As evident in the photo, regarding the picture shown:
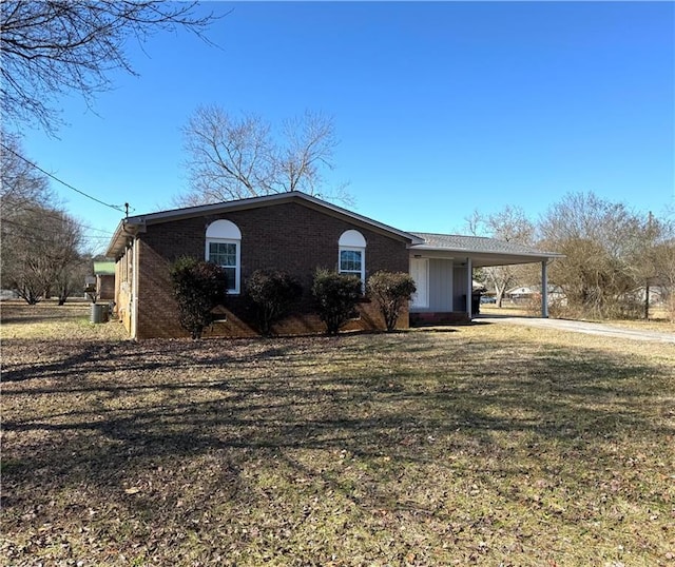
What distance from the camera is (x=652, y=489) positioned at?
3447 millimetres

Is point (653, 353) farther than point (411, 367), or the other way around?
point (653, 353)

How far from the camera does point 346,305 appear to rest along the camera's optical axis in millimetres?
12438

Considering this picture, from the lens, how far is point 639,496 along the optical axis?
10.9 feet

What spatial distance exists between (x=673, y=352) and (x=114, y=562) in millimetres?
10611

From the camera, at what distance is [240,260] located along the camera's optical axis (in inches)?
478

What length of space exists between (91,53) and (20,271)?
97.2 ft

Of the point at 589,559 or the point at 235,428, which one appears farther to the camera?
the point at 235,428

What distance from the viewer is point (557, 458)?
3982 millimetres

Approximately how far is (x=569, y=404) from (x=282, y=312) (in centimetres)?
768

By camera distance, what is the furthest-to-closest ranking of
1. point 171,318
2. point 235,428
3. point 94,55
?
point 171,318 > point 94,55 > point 235,428

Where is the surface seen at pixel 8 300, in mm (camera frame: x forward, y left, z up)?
(40188, 27596, -1462)

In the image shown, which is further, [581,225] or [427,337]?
[581,225]

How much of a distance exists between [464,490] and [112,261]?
3901 centimetres

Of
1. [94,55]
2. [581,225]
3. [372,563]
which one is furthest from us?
[581,225]

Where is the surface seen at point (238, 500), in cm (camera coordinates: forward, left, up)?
(326, 67, -148)

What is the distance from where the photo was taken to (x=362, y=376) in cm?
716

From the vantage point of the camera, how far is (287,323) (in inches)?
499

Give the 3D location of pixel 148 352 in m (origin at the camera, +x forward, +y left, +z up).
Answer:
(9.30, 3.68, -1.34)

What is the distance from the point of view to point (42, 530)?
2.92 metres

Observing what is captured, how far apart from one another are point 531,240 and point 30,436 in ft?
110

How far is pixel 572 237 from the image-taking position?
23.7m

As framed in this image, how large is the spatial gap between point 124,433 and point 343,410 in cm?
225
